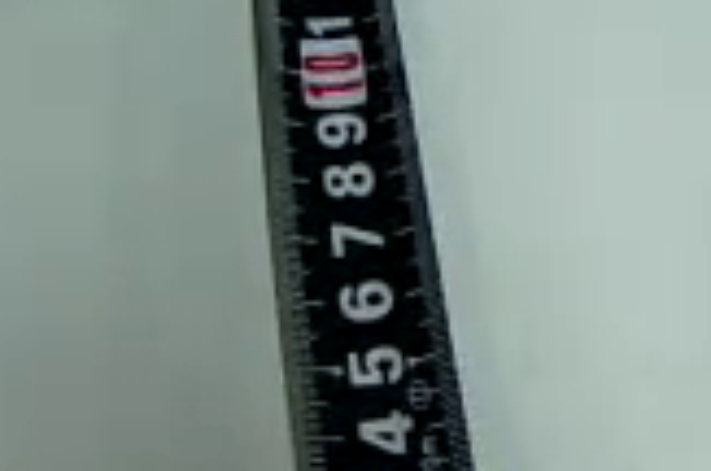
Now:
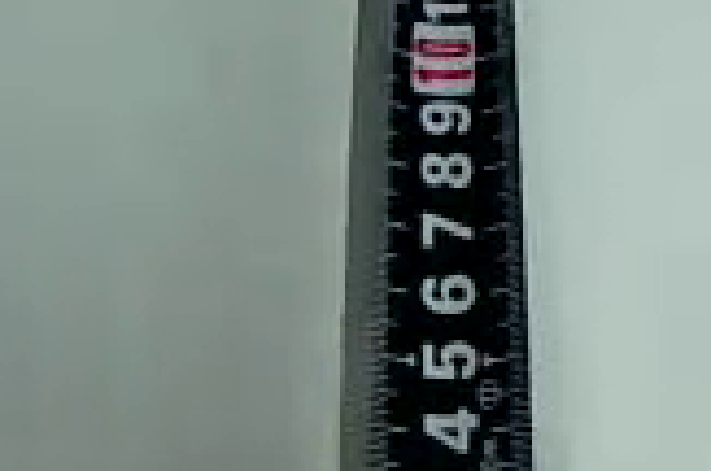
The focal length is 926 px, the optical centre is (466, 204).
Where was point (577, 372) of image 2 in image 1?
[540, 329]
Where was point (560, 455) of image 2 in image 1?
[537, 412]
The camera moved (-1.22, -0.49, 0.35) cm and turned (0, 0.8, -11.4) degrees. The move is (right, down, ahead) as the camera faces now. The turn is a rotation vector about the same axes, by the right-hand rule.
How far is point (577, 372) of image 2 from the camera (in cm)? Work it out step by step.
Match in image 1: (540, 329)
Lens distortion: small
Without the rotation = (540, 329) rotated by (0, -0.8, 11.4) degrees = (501, 340)
Parallax in x = 501 - 577 = -76 px
Pixels from centre = 501 - 466 = 35 px
Depth = (focal length × move right - pixels from centre × move ahead) / parallax = (926 × (-1.22) - 35 × 0.35) / (-76) = (-1129.72 - 12.25) / (-76) = -1141.97 / (-76) = 15.0 cm
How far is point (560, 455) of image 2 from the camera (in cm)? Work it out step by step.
Match in image 1: (537, 412)
Lens distortion: too large to triangulate
Estimated depth ≈ 14.1 cm
